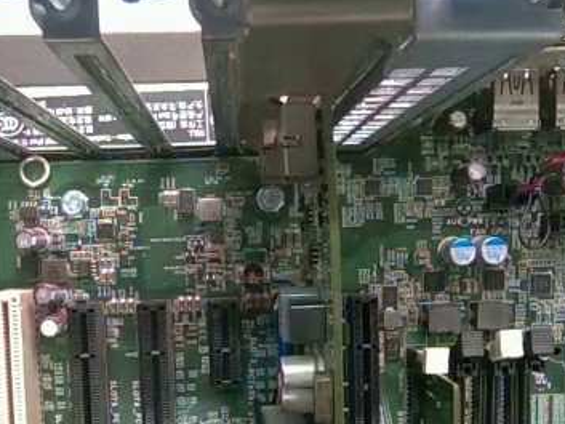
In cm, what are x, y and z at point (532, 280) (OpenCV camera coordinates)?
(7.7, 2.1, 19.6)

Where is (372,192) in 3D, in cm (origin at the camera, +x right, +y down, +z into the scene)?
(2.7, -0.5, 19.3)

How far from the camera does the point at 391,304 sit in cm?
19.3

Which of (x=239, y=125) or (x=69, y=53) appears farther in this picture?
(x=239, y=125)

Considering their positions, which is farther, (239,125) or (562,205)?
(562,205)

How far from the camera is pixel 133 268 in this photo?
18.7cm

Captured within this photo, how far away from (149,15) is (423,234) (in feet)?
0.43

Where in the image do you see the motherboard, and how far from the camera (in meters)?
(141, 218), 0.188 meters

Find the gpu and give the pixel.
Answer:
[303, 370]

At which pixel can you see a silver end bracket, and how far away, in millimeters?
(304, 37), 90 millimeters

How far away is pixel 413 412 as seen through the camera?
189 mm

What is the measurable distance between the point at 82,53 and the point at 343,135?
0.285ft

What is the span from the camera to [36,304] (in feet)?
0.59

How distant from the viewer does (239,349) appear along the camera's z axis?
7.32 inches

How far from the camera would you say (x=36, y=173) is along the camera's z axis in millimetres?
185

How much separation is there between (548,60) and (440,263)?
0.06 m

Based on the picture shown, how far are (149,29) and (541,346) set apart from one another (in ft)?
0.47

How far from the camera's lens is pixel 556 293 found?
0.20m

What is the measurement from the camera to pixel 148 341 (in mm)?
184

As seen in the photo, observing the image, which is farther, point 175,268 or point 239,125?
point 175,268
